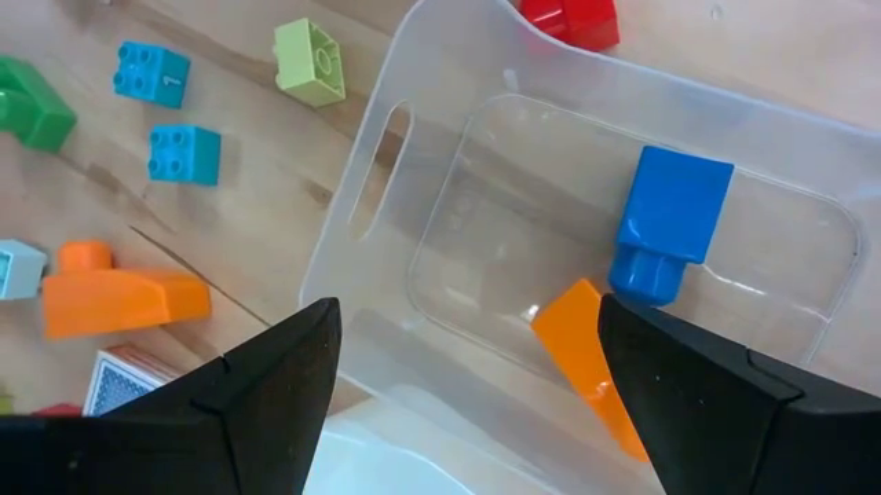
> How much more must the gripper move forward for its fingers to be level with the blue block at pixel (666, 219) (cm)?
6.5 centimeters.
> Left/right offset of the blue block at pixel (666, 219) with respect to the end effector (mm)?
Just about 75 millimeters to the right.
